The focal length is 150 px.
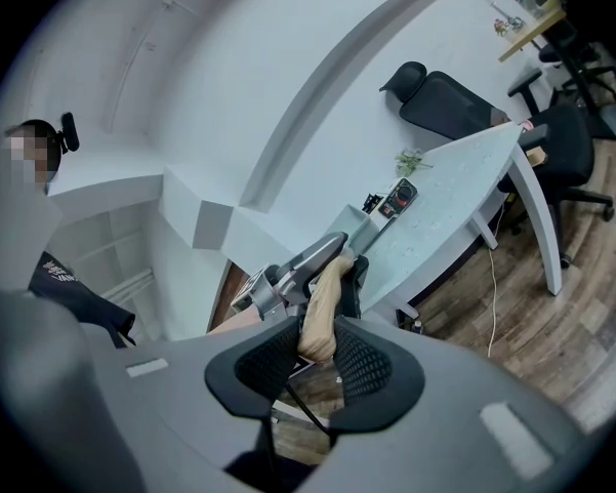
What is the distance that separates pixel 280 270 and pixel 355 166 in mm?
825

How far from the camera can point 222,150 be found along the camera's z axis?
846mm

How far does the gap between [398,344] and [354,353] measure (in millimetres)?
27

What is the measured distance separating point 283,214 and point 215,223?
0.47m

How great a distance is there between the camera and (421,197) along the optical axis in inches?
15.19

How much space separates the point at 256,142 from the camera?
0.77 m

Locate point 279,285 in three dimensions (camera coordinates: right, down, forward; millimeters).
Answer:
(-37, 50, 194)

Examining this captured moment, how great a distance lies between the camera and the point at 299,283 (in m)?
0.19

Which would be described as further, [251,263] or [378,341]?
[251,263]

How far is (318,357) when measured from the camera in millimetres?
93

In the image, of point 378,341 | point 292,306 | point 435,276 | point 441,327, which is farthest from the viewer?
point 435,276

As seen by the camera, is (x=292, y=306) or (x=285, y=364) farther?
(x=292, y=306)

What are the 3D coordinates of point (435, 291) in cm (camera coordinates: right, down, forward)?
(94.3, 34.4, 93.2)

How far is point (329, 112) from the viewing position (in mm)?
723

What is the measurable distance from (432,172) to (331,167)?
56.7 centimetres

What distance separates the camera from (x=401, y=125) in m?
0.63

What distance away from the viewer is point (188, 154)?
3.073 feet

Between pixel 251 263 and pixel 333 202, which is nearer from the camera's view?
pixel 333 202

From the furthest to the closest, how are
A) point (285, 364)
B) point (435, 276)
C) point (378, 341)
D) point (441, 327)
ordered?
point (435, 276) > point (441, 327) > point (285, 364) > point (378, 341)

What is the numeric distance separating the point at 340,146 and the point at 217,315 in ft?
7.99

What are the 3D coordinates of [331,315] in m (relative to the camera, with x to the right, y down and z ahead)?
(0.017, 0.049, 0.105)

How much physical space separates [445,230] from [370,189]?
0.67m

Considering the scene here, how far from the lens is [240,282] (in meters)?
1.50
